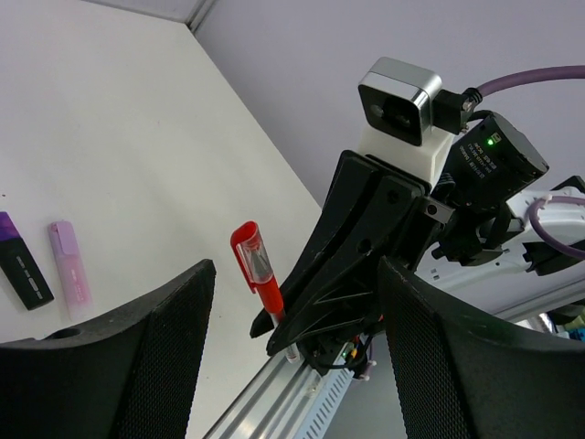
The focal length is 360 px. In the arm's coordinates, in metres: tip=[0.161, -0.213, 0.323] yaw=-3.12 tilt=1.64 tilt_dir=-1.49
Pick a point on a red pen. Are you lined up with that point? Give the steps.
Red pen: pixel (247, 241)
Going straight down, the gripper lands at: (65, 431)
Gap right in the image ≈ -0.020 m (as if seen from straight overhead; perspective puts the point's pixel right of the landing spot)
Gap up in the image ≈ 0.006 m
Image right, in the arm's axes = (cos(yaw), sin(yaw)) = (cos(-3.12), sin(-3.12)) = (-1.000, -0.022)
Image up, in the arm's axes = (-sin(yaw), cos(yaw)) = (0.022, -1.000)
Move = gap right * image right + gap up * image up = -0.020 * (-1.000, -0.022) + 0.006 * (0.022, -1.000) = (0.020, -0.006) m
New position = tip + move = (0.161, -0.213) + (0.020, -0.006) = (0.181, -0.219) m
Length of the move = sqrt(0.020^2 + (-0.006)^2) = 0.021 m
Lined up (within 0.02 m)? 0.021 >= 0.02, so no
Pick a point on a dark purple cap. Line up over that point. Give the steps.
Dark purple cap: pixel (9, 232)
Going straight down, the gripper lands at: (65, 431)
Gap right in the image ≈ -0.125 m
Gap up in the image ≈ 0.153 m
Image right, in the arm's axes = (cos(yaw), sin(yaw)) = (cos(-3.12), sin(-3.12)) = (-1.000, -0.022)
Image up, in the arm's axes = (-sin(yaw), cos(yaw)) = (0.022, -1.000)
Move = gap right * image right + gap up * image up = -0.125 * (-1.000, -0.022) + 0.153 * (0.022, -1.000) = (0.128, -0.150) m
New position = tip + move = (0.161, -0.213) + (0.128, -0.150) = (0.289, -0.363) m
Length of the move = sqrt(0.128^2 + (-0.150)^2) = 0.197 m
Already lined up (within 0.02 m)? 0.197 >= 0.02, so no
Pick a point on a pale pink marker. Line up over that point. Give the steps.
Pale pink marker: pixel (64, 242)
Going straight down, the gripper lands at: (65, 431)
Gap right in the image ≈ -0.078 m
Gap up in the image ≈ 0.166 m
Image right, in the arm's axes = (cos(yaw), sin(yaw)) = (cos(-3.12), sin(-3.12)) = (-1.000, -0.022)
Image up, in the arm's axes = (-sin(yaw), cos(yaw)) = (0.022, -1.000)
Move = gap right * image right + gap up * image up = -0.078 * (-1.000, -0.022) + 0.166 * (0.022, -1.000) = (0.082, -0.164) m
New position = tip + move = (0.161, -0.213) + (0.082, -0.164) = (0.243, -0.377) m
Length of the move = sqrt(0.082^2 + (-0.164)^2) = 0.183 m
Already lined up (within 0.02 m)? 0.183 >= 0.02, so no
